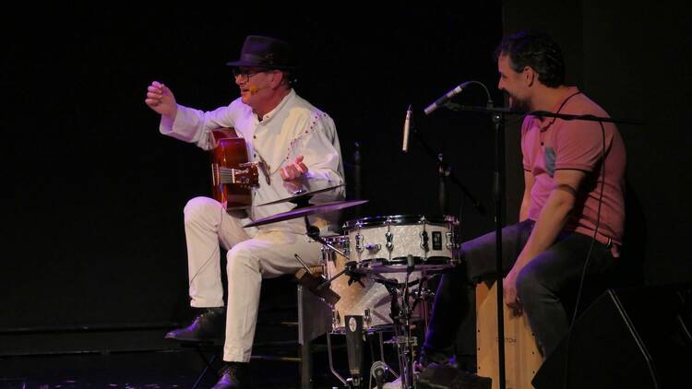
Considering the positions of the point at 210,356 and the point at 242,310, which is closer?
the point at 242,310

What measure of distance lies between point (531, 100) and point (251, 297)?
5.86 feet

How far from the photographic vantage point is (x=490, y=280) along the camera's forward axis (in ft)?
24.9

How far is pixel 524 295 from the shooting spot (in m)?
6.73

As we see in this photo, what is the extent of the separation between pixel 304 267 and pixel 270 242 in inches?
8.5

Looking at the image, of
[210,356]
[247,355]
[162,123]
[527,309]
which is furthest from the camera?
[210,356]

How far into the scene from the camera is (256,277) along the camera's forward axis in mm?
8414

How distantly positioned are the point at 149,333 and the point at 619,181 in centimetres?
489

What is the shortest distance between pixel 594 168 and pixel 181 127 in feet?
11.1

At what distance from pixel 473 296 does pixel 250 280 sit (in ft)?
4.06

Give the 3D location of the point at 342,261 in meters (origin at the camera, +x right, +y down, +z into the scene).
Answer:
(-0.02, 0.32, 8.18)

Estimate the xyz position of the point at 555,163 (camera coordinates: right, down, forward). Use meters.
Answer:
(0.87, -0.13, 7.05)

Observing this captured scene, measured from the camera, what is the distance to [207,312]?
29.0 feet

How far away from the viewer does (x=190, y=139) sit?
992 cm

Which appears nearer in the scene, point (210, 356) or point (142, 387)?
point (142, 387)

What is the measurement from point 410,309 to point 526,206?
3.44 ft

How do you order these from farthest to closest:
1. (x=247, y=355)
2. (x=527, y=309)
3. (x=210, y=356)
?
1. (x=210, y=356)
2. (x=247, y=355)
3. (x=527, y=309)

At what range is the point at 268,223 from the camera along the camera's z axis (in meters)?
8.35

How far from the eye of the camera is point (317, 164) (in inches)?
360

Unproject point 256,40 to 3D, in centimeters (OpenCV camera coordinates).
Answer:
(-51, -87, 957)

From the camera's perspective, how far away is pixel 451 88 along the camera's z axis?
11070 mm

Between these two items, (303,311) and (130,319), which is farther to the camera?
(130,319)

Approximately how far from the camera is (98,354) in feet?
36.6
